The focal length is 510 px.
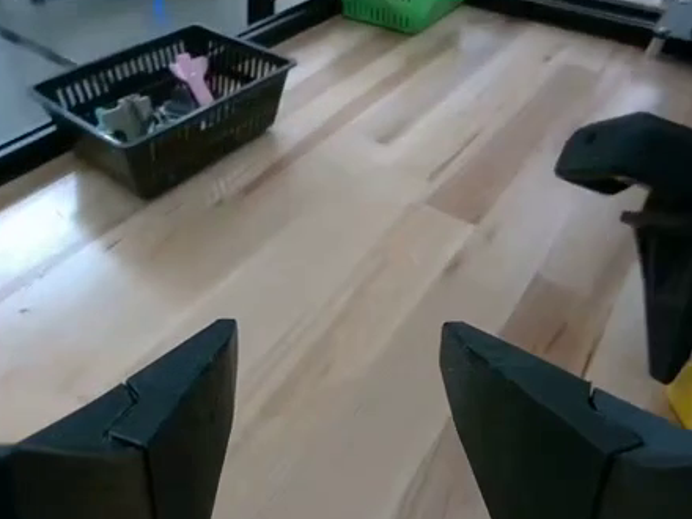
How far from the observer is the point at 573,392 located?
75mm

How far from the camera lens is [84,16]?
268.6 cm

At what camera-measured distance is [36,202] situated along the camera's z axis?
1.044ft

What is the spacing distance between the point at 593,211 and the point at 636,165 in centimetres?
15.5

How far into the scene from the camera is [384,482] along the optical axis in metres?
0.213

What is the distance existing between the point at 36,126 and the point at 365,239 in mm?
248

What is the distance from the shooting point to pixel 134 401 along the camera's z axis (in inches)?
2.66

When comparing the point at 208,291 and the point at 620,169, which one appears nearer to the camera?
the point at 620,169

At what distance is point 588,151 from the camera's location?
23.3 cm

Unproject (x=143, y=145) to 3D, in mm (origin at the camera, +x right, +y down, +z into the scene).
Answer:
(-119, -67, 289)

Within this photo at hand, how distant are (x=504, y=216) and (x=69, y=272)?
27.2 centimetres

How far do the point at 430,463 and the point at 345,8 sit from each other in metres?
0.503

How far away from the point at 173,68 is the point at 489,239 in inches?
10.08

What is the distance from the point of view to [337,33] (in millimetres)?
545

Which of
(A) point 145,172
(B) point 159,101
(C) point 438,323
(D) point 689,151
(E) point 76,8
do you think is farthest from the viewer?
(E) point 76,8

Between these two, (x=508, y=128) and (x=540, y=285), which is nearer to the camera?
(x=540, y=285)

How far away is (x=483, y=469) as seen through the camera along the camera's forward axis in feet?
0.299

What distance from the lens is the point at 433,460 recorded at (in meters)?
0.222

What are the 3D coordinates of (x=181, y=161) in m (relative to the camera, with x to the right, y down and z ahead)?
(-0.109, -0.065, 0.327)

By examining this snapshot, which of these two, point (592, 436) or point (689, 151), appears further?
point (689, 151)

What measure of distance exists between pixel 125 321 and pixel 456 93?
34.7cm

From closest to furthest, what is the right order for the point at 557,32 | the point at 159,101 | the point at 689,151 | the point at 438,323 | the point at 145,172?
1. the point at 689,151
2. the point at 438,323
3. the point at 145,172
4. the point at 159,101
5. the point at 557,32

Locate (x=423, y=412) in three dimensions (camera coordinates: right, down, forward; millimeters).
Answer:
(35, 70, 237)
